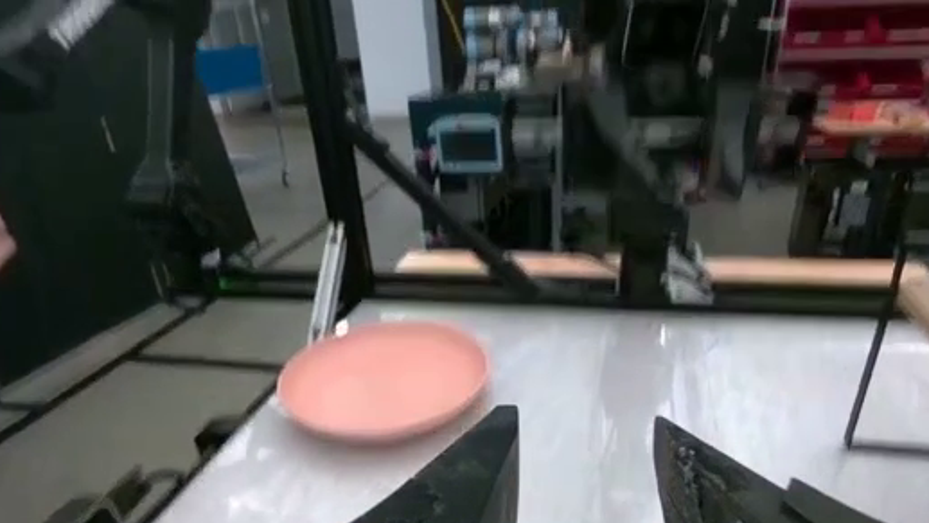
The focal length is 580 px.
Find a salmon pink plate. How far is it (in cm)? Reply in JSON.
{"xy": [385, 380], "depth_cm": 57.6}
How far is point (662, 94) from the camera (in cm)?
33.3
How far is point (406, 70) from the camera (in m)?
4.577
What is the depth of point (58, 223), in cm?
226.8
